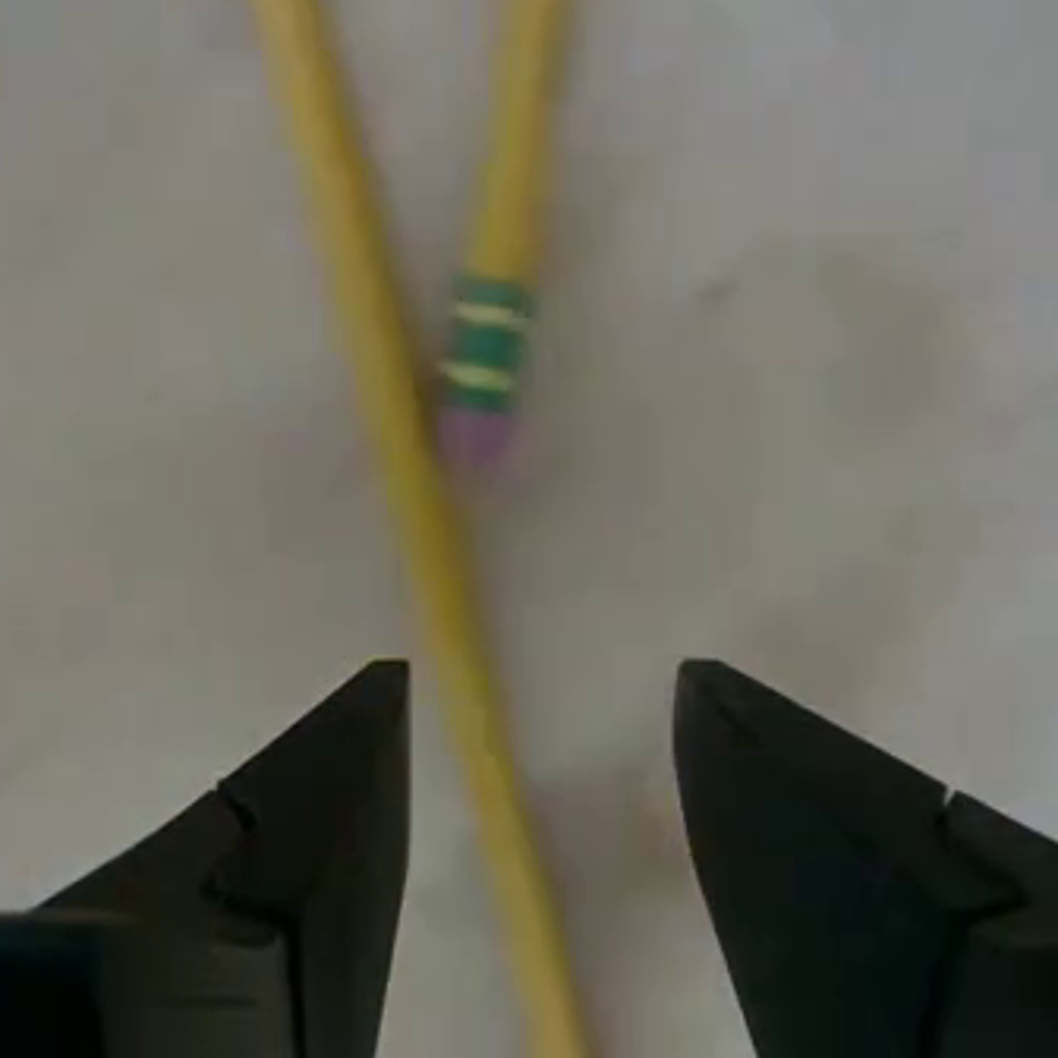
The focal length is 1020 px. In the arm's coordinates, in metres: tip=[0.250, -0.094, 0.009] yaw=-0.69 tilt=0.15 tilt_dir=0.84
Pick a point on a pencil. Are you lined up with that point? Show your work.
Pencil: at (410, 489)
Spot straight below the gripper: (503, 650)
Error right in the picture ~ -0.011 m
Error up in the picture ~ 0.021 m
Picture right, in the arm's axes = (cos(yaw), sin(yaw)) = (cos(-0.69), sin(-0.69)) = (0.771, -0.637)
Picture up, in the arm's axes = (-sin(yaw), cos(yaw)) = (0.637, 0.771)
Move = error right * picture right + error up * picture up = -0.011 * (0.771, -0.637) + 0.021 * (0.637, 0.771) = (0.005, 0.023) m
Goal = tip + move = (0.250, -0.094) + (0.005, 0.023) = (0.255, -0.071) m
Distance to move = sqrt(0.005**2 + 0.023**2) = 0.024 m
Lined up (within 0.02 m)? 0.024 >= 0.02, so no
